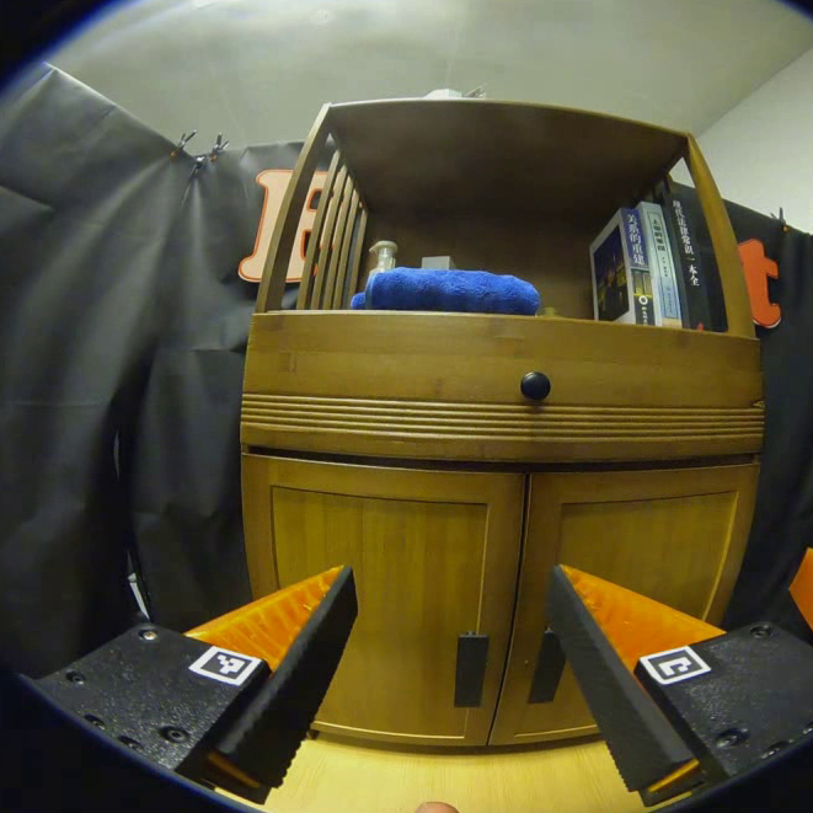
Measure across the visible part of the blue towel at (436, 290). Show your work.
Real size ~ 17.2 cm
Opposite edges: (366, 288), (538, 293)
Size in the image = sqrt((538 - 366)**2 + (293 - 288)**2) = 172 px
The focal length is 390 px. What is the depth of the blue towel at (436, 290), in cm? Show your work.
Depth = focal length * real size / size in the image = 390 * 17.2 / 172 = 39.0 cm
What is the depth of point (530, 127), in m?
0.46
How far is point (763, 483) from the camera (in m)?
0.56
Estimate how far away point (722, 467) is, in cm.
32.4
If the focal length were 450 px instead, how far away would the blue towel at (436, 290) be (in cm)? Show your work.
Depth = focal length * real size / size in the image = 450 * 17.2 / 172 = 45.0 cm
